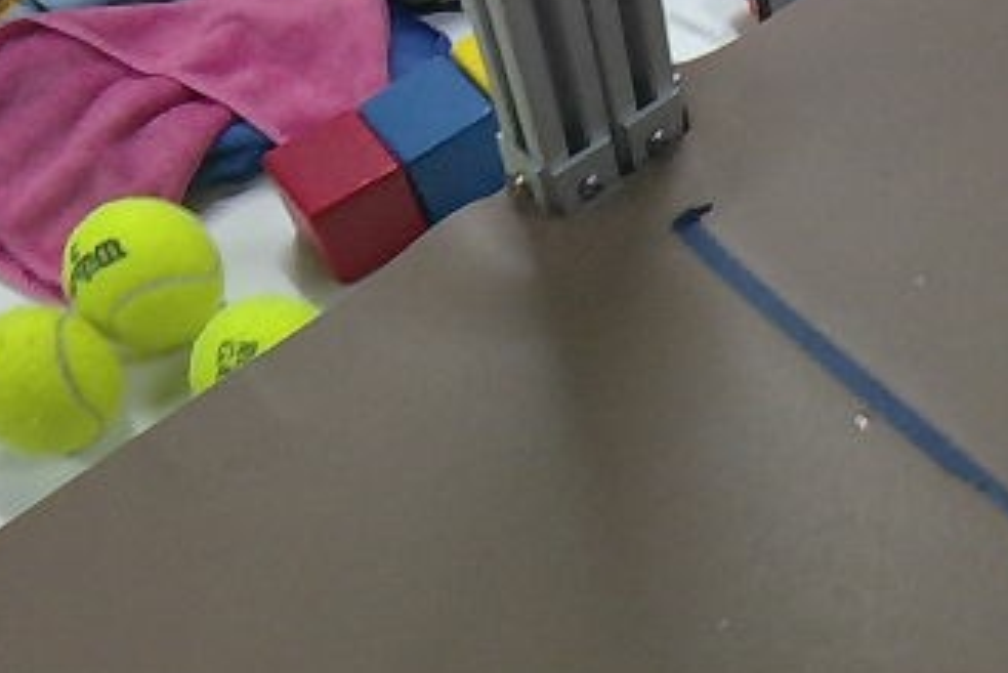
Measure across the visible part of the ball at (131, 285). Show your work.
Real size ≈ 6.4 cm
Endpoints: (101, 326), (188, 210)
Size in pixels = √((188 - 101)² + (326 - 210)²) = 145 px
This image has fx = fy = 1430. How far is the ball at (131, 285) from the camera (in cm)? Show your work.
Distance from the camera = focal length · real size / size in pixels = 1430 · 6.4 / 145 = 63.1 cm
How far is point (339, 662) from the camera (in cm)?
45.6
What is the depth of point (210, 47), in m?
0.711
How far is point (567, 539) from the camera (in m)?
0.470
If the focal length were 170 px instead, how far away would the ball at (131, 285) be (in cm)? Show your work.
Distance from the camera = focal length · real size / size in pixels = 170 · 6.4 / 145 = 7.5 cm
